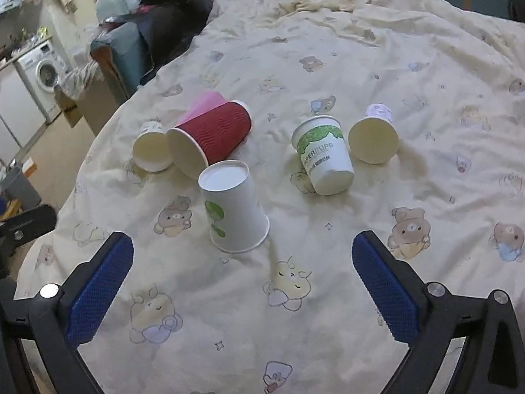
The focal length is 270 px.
Prompt: Considering only the white cup at (239, 222) and the pink cup at (210, 99), is the white cup at (239, 222) in the background or the foreground?
Response: the foreground

Prompt: If this were one lens of a stereo pair, which would show the larger disparity between left and right images: the white cup at (239, 222) or the pink cup at (210, 99)?
Response: the white cup

